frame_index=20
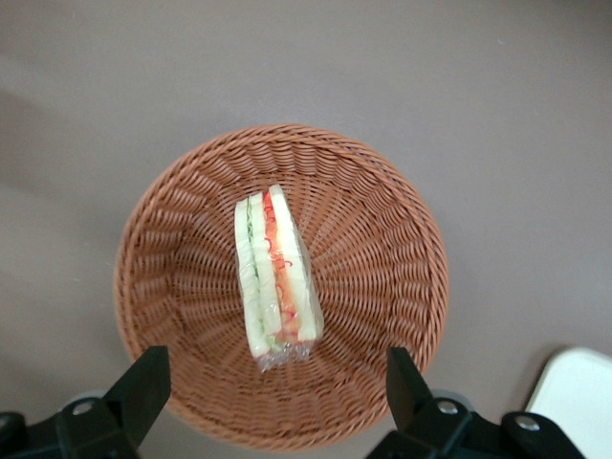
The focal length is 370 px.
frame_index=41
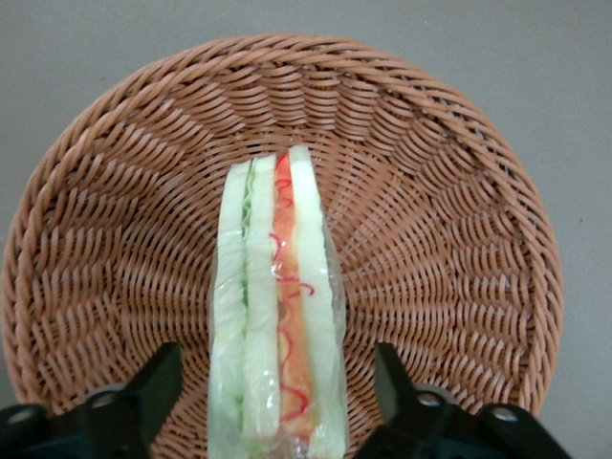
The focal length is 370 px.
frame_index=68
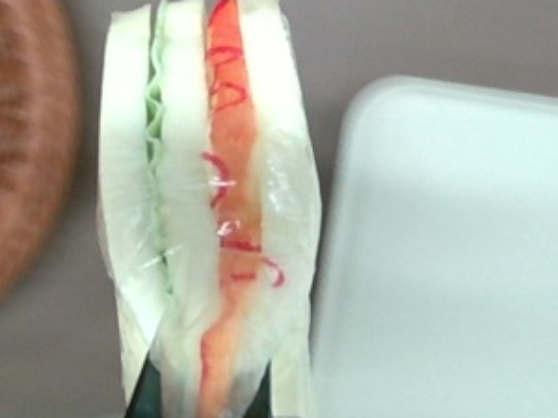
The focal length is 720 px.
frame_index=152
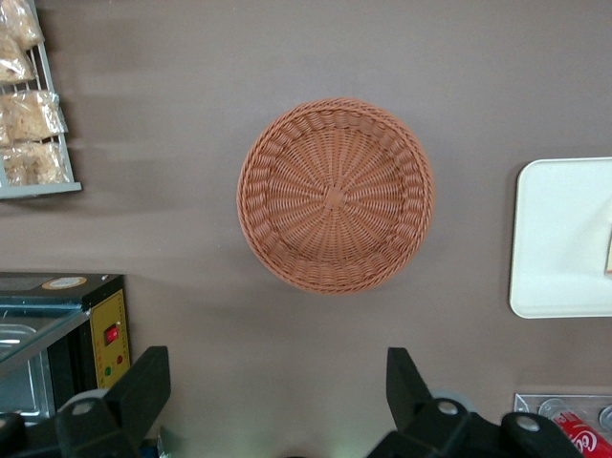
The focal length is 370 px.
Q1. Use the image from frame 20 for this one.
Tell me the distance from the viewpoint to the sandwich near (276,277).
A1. ~10.7 inches.

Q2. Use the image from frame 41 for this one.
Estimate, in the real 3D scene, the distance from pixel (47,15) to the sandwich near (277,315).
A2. ~9.2 inches.

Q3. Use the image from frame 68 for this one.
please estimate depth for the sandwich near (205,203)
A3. ~6.1 inches.

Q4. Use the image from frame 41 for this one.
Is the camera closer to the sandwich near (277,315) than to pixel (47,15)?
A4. Yes.

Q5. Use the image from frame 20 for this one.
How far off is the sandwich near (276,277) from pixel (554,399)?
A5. ~13.8 inches.

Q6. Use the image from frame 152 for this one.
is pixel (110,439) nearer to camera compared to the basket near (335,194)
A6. Yes.

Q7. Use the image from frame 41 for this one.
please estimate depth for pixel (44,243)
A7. ~7.5 inches.

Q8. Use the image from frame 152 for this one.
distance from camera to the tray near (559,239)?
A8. ~23.8 inches.

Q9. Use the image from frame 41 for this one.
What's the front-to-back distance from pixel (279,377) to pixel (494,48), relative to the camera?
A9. ~4.1 inches.

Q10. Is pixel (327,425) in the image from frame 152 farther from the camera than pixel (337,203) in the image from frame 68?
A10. Yes.

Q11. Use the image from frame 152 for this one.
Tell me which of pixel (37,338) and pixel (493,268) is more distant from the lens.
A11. Pixel (493,268).

